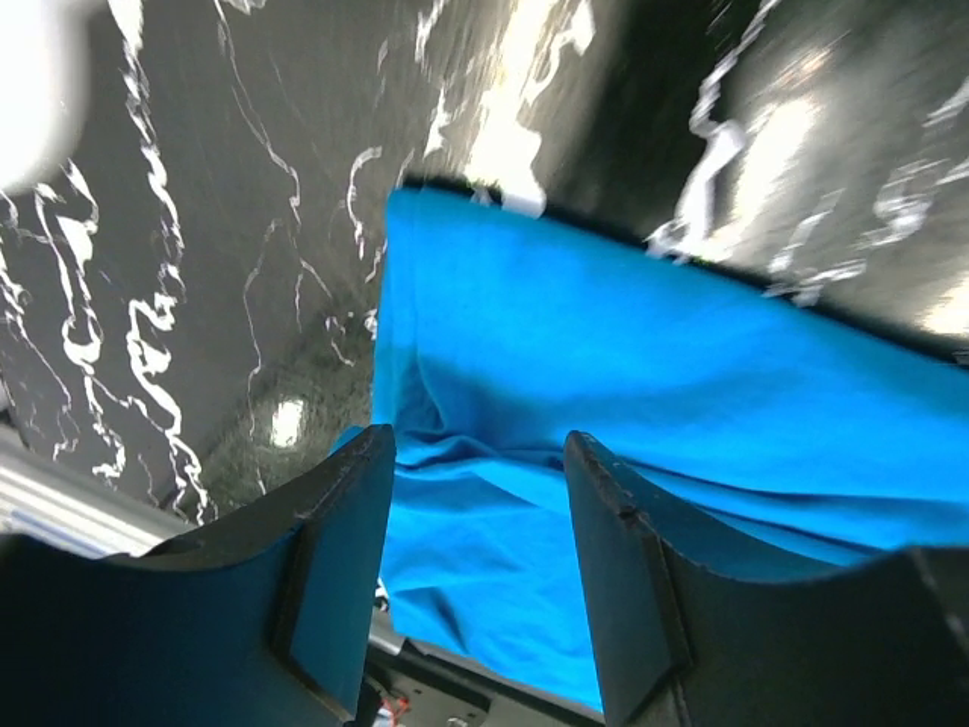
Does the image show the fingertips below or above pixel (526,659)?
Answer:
above
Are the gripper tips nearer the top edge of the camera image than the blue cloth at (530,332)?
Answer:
no
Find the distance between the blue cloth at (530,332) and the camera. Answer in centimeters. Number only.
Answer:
19.6
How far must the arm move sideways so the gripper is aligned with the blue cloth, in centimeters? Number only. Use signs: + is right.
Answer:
1.6
